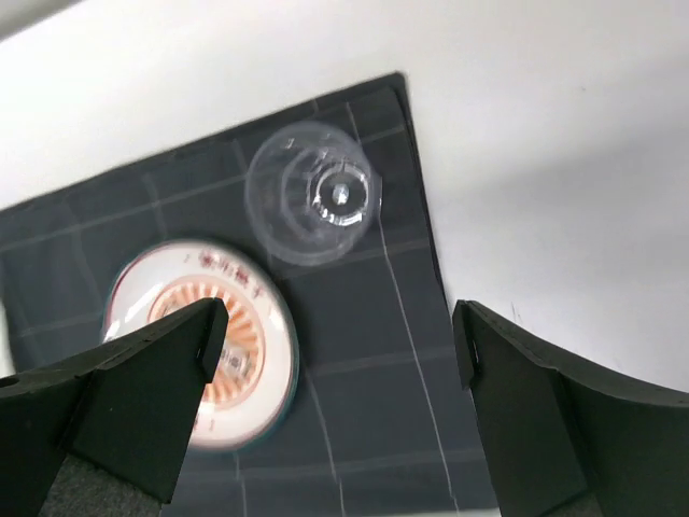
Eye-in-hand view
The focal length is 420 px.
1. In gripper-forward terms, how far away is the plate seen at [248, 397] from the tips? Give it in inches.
approx. 2.6 inches
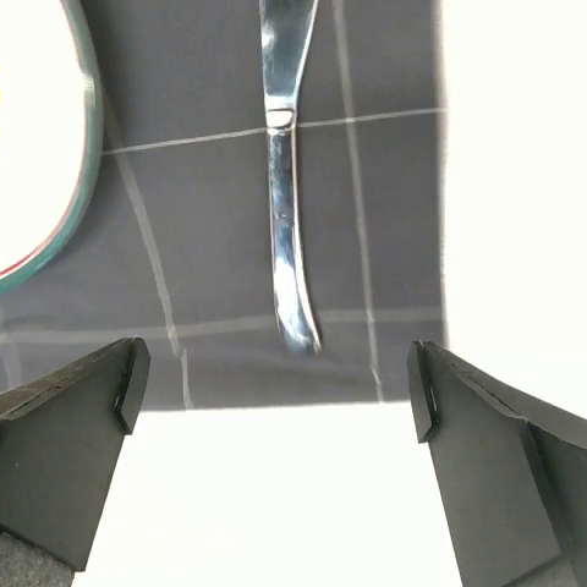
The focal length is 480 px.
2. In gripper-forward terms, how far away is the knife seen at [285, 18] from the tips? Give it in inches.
approx. 4.2 inches
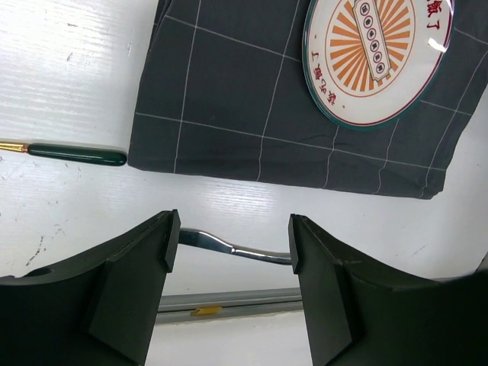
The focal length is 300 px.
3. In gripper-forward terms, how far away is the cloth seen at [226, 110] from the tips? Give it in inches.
approx. 7.2 inches
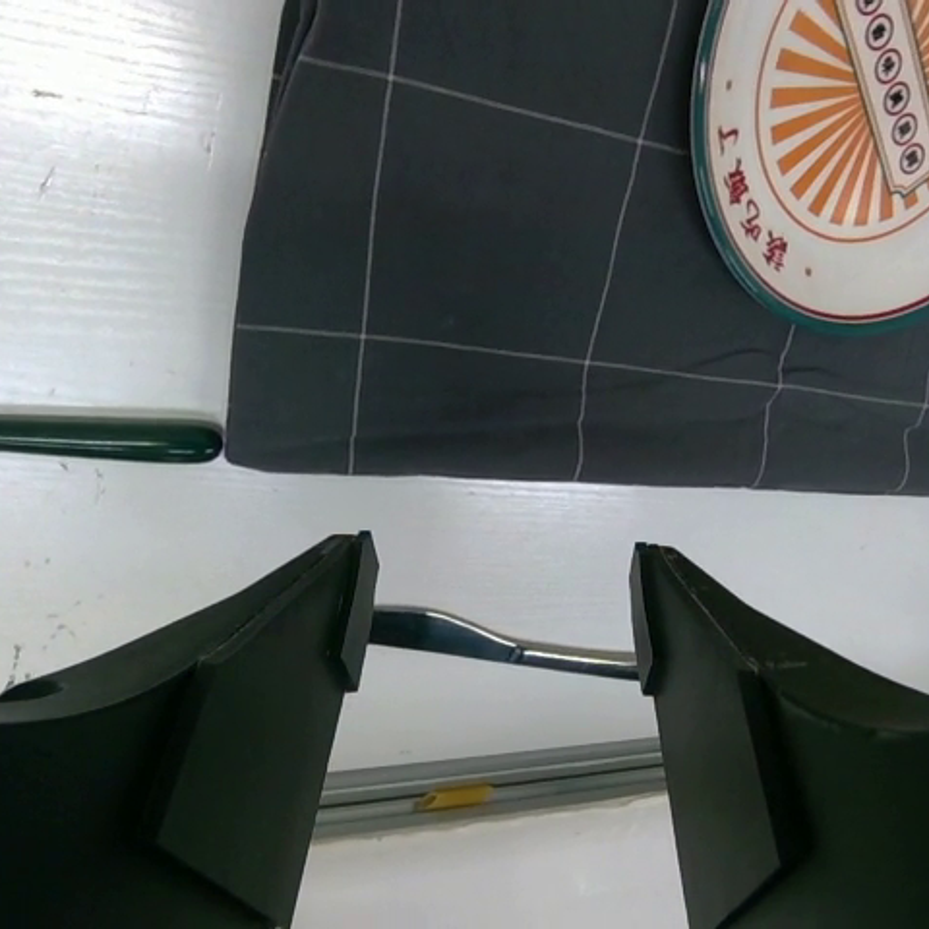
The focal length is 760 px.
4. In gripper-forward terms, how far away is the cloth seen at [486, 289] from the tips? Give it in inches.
approx. 6.3 inches
